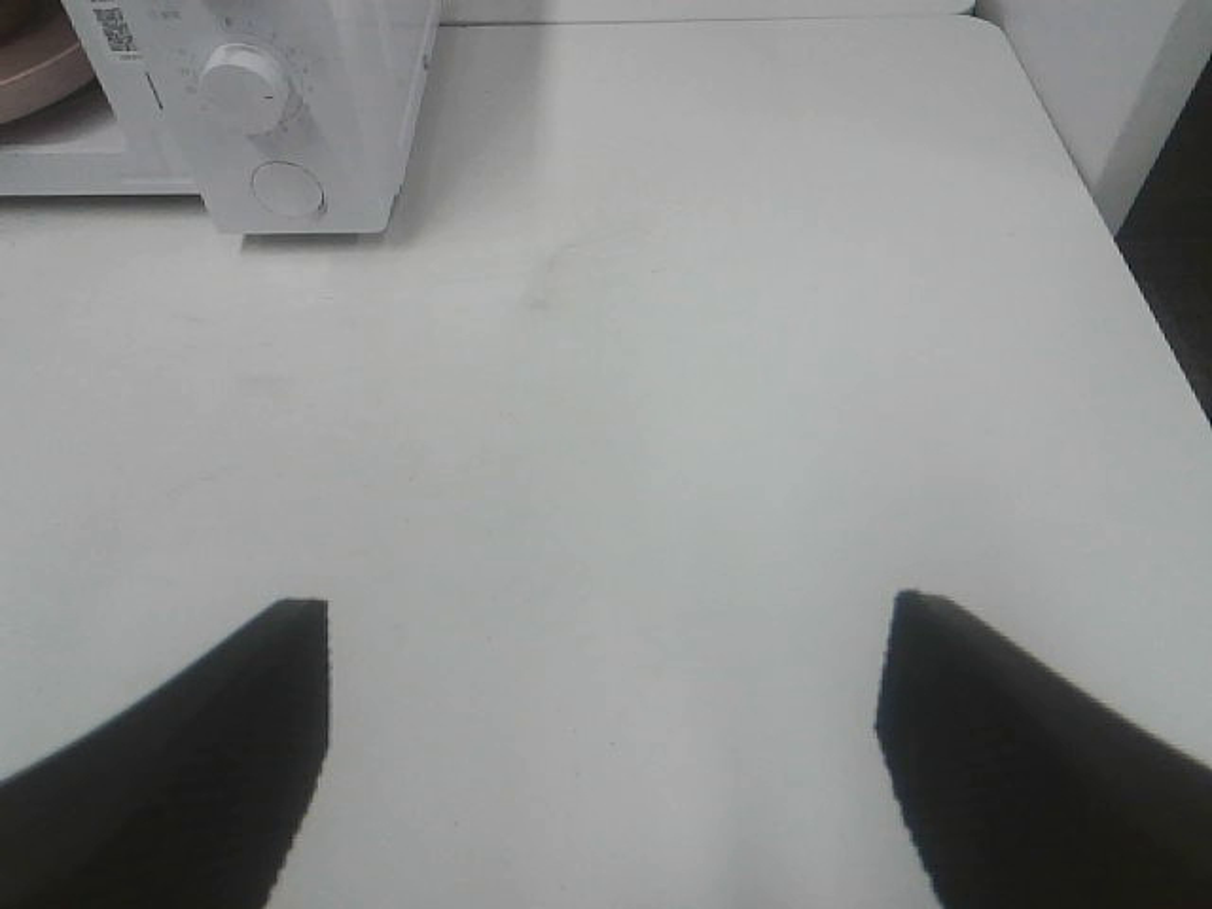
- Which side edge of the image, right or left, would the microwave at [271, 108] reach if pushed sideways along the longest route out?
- right
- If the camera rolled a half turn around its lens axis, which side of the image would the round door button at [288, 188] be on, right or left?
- right
